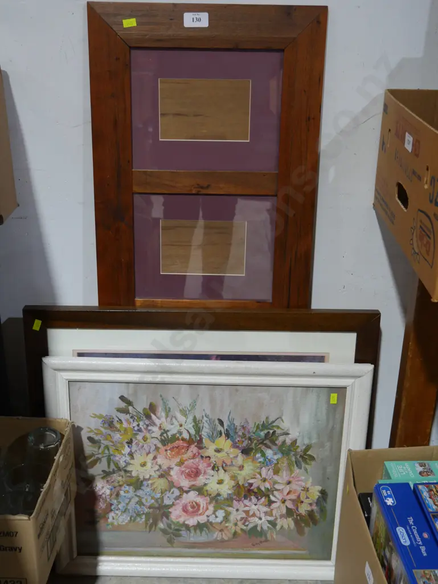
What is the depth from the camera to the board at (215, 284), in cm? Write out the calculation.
Opposite edges: (135, 248), (273, 248)
Actual span parallel to the image plane ≈ 24.3 cm
Span in pixels = 273 − 135 = 138 px
Focal length ≈ 740 px
Distance = focal length × actual span ÷ span in pixels = 740 × 24.3 ÷ 138 = 130.3 cm
